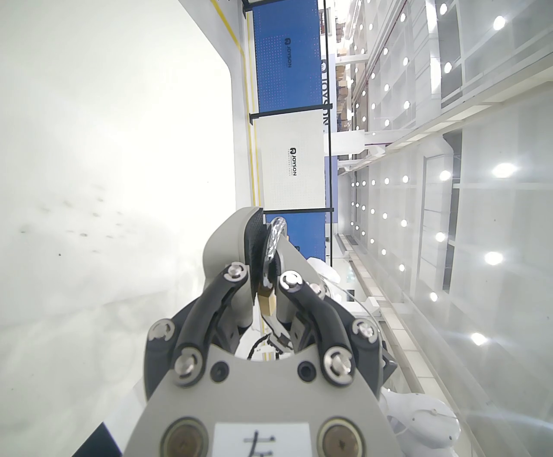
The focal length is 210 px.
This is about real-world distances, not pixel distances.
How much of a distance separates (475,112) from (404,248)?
4618mm

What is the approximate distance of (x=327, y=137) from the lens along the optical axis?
2.99 meters

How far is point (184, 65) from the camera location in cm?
36.4

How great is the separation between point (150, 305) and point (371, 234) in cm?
1012.6

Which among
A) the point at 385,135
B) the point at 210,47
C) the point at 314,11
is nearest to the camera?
the point at 210,47

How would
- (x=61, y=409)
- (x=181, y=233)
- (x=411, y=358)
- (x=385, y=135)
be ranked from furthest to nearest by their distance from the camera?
(x=385, y=135)
(x=411, y=358)
(x=181, y=233)
(x=61, y=409)

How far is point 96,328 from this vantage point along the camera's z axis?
0.22 metres

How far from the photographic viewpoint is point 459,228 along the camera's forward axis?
18.229 ft

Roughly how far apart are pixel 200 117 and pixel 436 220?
7.99m

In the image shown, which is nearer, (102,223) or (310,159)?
(102,223)

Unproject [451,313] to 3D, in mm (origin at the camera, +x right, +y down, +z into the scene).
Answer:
(5307, 2490, 5687)

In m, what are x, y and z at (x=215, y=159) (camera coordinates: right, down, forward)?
(-0.131, -0.169, 0.510)

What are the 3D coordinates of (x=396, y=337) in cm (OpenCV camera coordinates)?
(437.0, 371.8, 683.0)

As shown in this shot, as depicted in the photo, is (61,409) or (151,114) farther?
(151,114)

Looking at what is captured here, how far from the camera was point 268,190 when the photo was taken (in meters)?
3.26

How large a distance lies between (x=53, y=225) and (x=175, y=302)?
0.23m

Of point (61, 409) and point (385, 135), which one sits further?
point (385, 135)

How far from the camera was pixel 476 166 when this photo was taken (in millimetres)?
5038

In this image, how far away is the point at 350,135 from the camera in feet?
24.15

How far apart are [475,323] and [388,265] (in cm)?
350.3

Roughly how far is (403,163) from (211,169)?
901.4 centimetres

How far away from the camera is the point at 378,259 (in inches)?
345.13

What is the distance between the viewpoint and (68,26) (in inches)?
6.68
